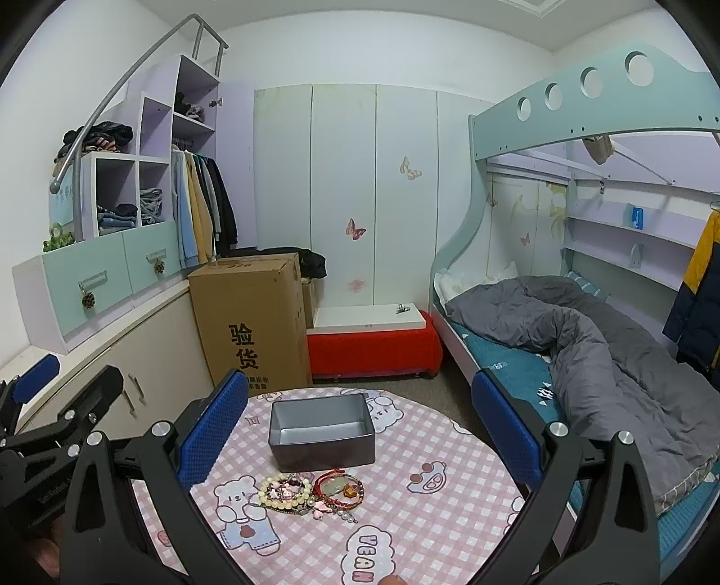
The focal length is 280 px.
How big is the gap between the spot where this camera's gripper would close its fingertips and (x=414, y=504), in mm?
284

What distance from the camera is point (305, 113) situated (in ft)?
4.55

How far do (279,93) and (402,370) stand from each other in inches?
72.76

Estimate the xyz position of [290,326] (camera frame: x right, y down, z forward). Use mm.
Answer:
(-278, 131, 1079)

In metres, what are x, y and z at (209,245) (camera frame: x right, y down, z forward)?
(-0.722, -0.226, 1.184)

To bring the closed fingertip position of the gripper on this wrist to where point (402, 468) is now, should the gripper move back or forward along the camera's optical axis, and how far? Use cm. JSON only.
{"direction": "forward", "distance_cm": 20.7}

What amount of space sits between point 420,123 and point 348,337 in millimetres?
1341

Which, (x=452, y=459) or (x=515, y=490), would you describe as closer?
(x=515, y=490)

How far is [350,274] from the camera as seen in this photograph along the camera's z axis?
1733 mm

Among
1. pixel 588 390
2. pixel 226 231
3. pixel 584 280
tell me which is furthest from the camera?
pixel 584 280

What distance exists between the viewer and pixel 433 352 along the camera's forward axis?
1537 mm

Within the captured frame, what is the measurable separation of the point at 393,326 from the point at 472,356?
19.80 inches

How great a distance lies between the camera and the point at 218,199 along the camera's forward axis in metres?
1.30

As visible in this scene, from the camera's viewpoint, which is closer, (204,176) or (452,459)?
(452,459)

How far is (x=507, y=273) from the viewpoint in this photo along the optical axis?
66.75 inches

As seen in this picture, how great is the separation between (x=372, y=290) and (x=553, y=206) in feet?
4.86

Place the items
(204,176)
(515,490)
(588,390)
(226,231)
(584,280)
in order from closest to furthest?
1. (515,490)
2. (588,390)
3. (204,176)
4. (226,231)
5. (584,280)

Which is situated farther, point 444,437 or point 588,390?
point 588,390

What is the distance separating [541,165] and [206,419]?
2.12m

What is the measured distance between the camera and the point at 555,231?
165.8 centimetres

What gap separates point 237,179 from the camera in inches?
55.71

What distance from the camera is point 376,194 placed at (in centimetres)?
157.9

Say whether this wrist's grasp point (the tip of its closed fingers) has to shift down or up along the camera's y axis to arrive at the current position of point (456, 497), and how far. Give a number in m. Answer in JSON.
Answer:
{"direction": "down", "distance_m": 0.232}

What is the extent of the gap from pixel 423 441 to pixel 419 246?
4.706 ft

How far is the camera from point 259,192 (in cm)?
152.7

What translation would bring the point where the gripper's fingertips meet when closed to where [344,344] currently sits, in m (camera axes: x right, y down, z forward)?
(-0.084, 0.242, 1.349)

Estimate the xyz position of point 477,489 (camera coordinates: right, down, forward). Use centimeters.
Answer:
(16.0, 26.6, 28.2)
